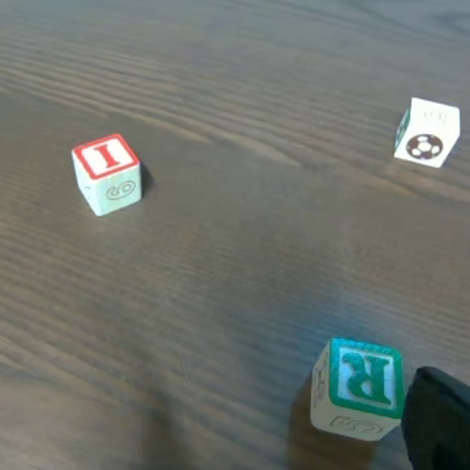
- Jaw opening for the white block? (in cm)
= 3.4
